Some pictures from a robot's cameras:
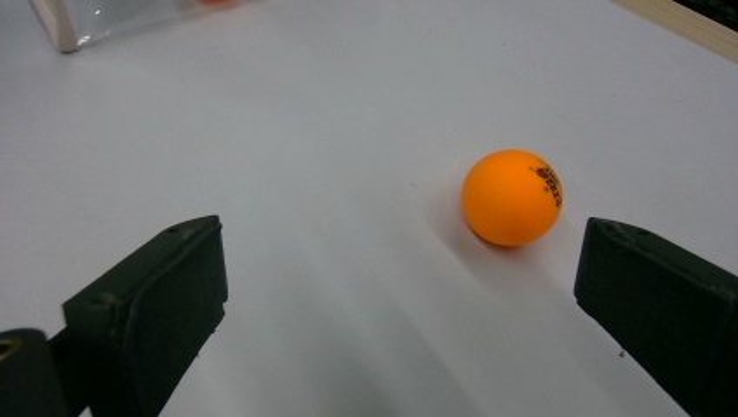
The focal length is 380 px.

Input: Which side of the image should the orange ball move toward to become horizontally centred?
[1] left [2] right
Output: [1]
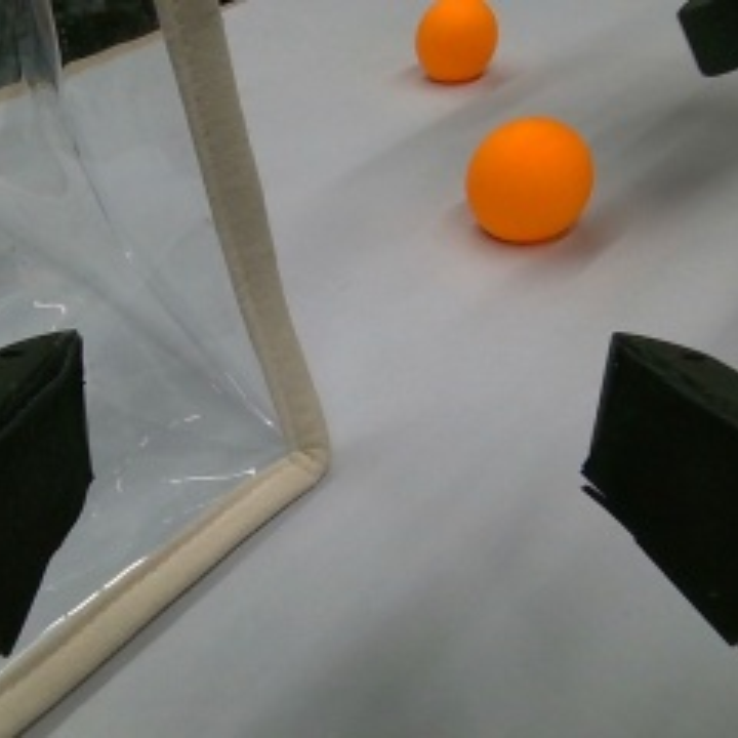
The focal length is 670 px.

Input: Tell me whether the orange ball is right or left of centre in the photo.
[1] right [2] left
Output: [1]
